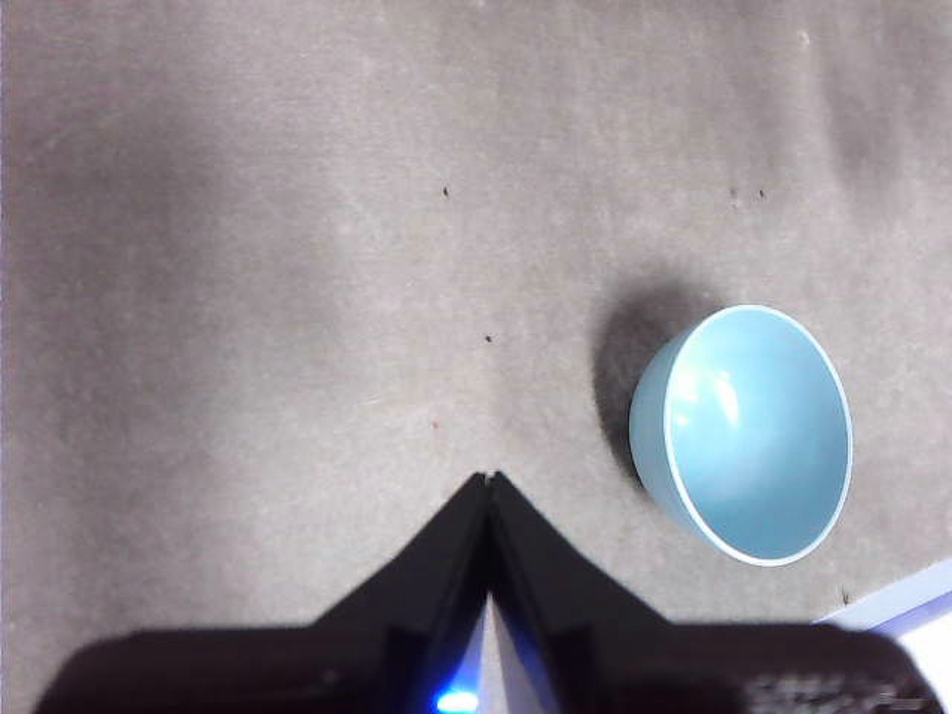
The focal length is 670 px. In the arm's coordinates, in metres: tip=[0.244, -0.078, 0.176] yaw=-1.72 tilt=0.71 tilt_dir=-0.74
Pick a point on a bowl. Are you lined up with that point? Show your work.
Bowl: pixel (738, 427)
Spot straight below the gripper: (310, 514)
Error right in the picture ~ 0.233 m
Error up in the picture ~ 0.044 m
Picture right, in the arm's axes = (cos(yaw), sin(yaw)) = (cos(-1.72), sin(-1.72)) = (-0.149, -0.989)
Picture up, in the arm's axes = (-sin(yaw), cos(yaw)) = (0.989, -0.149)
Move = error right * picture right + error up * picture up = 0.233 * (-0.149, -0.989) + 0.044 * (0.989, -0.149) = (0.009, -0.237) m
New position = tip + move = (0.244, -0.078) + (0.009, -0.237) = (0.253, -0.315) m
Length of the move = sqrt(0.009**2 + (-0.237)**2) = 0.237 m
Lined up (within 0.02 m)? 0.237 >= 0.02, so no
